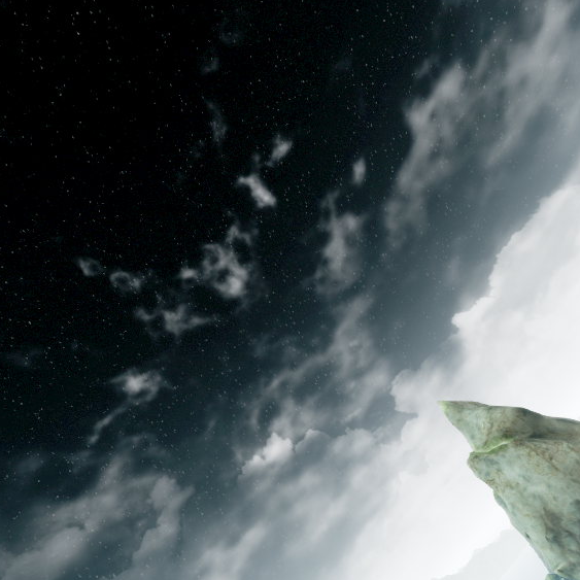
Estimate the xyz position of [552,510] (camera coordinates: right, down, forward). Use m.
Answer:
(24.58, 20.26, 28.85)

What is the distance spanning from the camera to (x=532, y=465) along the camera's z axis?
31.2 m

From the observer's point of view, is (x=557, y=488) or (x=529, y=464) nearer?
(x=557, y=488)

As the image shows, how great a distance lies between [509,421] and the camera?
3479 cm

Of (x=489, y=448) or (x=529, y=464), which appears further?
(x=489, y=448)

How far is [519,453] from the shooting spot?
106 feet

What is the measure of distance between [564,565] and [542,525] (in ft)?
9.15

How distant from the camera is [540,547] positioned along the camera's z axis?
2893 cm

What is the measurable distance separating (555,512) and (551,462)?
4.15m

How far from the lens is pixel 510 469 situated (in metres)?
32.4

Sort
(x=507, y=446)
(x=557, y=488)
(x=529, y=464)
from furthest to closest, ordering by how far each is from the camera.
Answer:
(x=507, y=446), (x=529, y=464), (x=557, y=488)

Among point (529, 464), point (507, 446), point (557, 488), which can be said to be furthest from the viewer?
point (507, 446)

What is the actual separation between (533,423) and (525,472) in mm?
5348

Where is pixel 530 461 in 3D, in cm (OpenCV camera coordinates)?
(2443, 1712, 3145)

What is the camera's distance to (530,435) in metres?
33.4

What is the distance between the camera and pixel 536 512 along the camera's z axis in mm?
29330

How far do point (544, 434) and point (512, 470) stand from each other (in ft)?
17.1

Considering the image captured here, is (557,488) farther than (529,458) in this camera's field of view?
No

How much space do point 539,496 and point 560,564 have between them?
4.98m

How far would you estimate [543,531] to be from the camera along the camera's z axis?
28.7 metres

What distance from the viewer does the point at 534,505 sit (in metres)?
29.7

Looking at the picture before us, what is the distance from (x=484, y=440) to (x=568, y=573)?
11504 millimetres

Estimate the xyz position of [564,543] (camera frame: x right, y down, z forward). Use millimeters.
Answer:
(24665, 22393, 27702)
